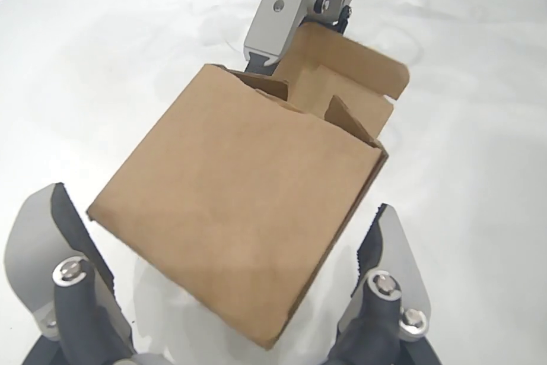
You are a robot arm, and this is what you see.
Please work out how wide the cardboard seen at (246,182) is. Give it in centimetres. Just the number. 8.7
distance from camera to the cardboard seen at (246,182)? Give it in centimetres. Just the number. 10.7
